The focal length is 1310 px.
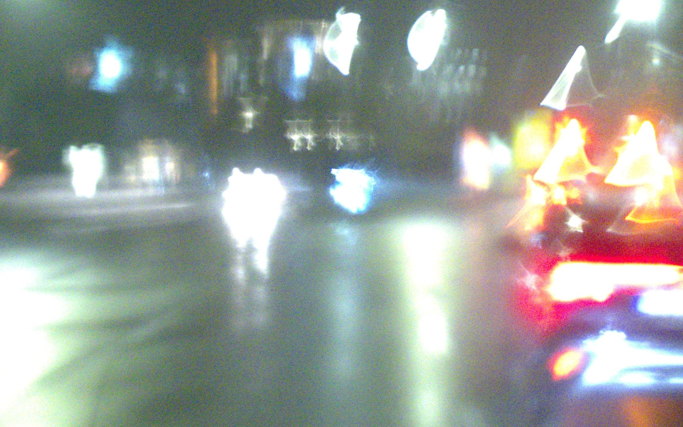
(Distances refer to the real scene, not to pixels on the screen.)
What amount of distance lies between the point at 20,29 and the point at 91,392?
126 ft

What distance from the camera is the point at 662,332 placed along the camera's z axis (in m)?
7.39

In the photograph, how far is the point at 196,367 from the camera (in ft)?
37.4

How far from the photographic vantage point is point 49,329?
14198 mm

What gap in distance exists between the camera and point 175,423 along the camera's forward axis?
339 inches

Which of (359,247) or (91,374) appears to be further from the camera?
(359,247)

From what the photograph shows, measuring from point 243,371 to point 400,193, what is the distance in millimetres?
44722

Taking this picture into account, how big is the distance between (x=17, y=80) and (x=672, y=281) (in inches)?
1626

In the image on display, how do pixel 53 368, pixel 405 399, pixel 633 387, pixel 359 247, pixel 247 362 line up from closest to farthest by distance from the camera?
pixel 633 387 → pixel 405 399 → pixel 53 368 → pixel 247 362 → pixel 359 247

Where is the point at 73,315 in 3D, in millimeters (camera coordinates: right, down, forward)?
(-3202, 1211, 15566)

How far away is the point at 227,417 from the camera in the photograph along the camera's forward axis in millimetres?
8989

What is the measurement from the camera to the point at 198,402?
957 centimetres

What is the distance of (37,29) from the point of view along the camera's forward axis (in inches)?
1824

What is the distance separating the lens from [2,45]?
46.1 m

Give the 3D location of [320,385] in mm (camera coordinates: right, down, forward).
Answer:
(-170, 1368, 10477)

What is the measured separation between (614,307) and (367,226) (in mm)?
48470

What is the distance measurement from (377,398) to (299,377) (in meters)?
1.32

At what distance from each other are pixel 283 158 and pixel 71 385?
151ft

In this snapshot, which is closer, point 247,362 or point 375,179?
point 247,362

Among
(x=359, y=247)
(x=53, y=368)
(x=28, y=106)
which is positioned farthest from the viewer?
(x=359, y=247)

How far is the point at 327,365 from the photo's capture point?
11611mm

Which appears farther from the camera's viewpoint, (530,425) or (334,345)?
(334,345)

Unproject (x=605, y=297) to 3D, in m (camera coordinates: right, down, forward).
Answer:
(1.51, 0.47, 7.47)
